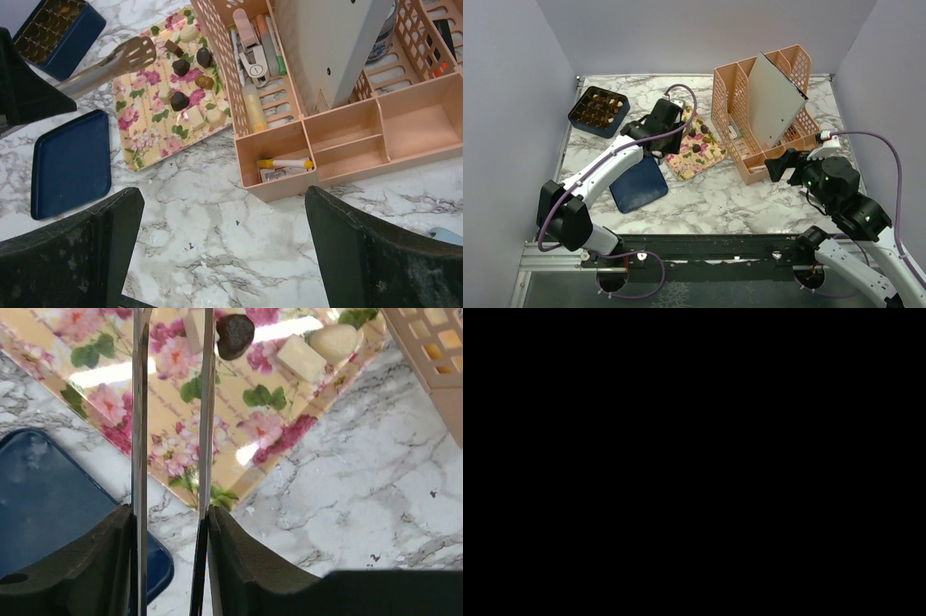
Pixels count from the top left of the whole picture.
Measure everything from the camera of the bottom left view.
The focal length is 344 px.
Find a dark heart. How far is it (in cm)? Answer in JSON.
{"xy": [234, 332], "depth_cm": 25.2}
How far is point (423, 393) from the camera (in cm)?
29.3
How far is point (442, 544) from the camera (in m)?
0.326
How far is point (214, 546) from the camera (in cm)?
11.0
